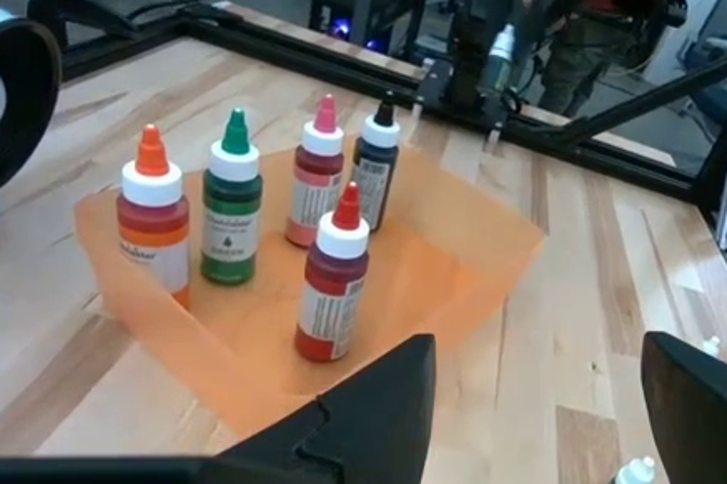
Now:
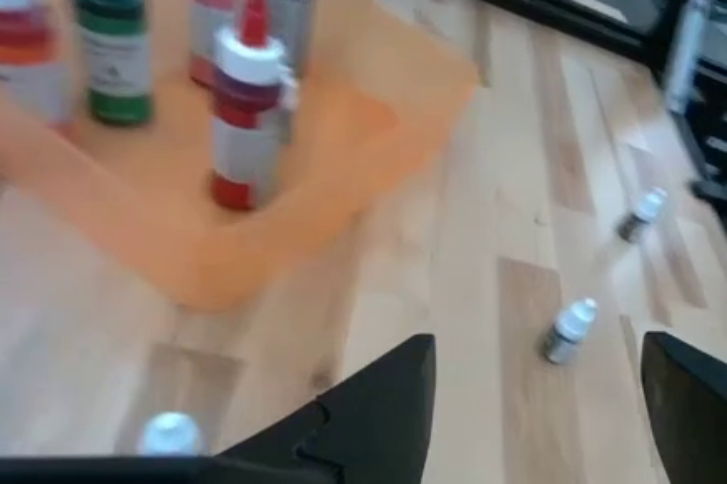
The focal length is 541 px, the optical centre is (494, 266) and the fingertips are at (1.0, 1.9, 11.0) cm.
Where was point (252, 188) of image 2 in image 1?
[334, 344]
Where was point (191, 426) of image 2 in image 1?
out of view
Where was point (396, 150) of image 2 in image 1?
[463, 307]
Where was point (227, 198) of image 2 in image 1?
[310, 353]
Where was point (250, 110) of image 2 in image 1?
[339, 280]
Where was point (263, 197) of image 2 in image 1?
[343, 349]
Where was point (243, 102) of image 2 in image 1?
[334, 274]
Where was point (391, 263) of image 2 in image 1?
[455, 414]
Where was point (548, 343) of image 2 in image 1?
out of view
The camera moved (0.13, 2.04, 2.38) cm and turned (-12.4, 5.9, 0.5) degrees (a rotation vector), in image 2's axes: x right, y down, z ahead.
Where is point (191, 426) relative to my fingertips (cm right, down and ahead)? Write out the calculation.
In image 1: out of view, so can't triangulate
Estimated depth ≈ 19.1 cm
Right of the camera = (x − centre x) × depth / focal length = (191 − 494) × 19.1 / 541 = -10.7 cm
Down from the camera = (y − centre y) × depth / focal length = (426 − 266) × 19.1 / 541 = 5.6 cm
Offset = (right, down, depth) − fingertips = (-10.7, 5.6, 19.1) − (1.0, 1.9, 11.0) = (-11.7, 3.7, 8.1) cm
Would the fingertips close on that exact spot? no
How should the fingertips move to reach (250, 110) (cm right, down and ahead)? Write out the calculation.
In image 1: (339, 280)
Lens distortion: small
Corrected for the turn = (339, 280) rotated by (12.4, -5.9, -0.5) degrees = (273, 162)
Shift in y = 162 − 110 = 52 px
Pixels from centre = 162 − 266 = -104 px
Depth = (focal length × move down − pixels from centre × move ahead) / shift = (541 × 2.04 − (-104) × 2.38) / 52 = (1103.64 − (-247.52)) / 52 = 1351.16 / 52 = 26.0 cm
Right of the camera ≈ -11.9 cm
Down from the camera ≈ -7.6 cm
Offset = (right, down, depth) − fingertips = (-11.9, -7.6, 26.0) − (1.0, 1.9, 11.0) = (-12.9, -9.5, 15.0) cm
Would the fingertips close on that exact spot? no
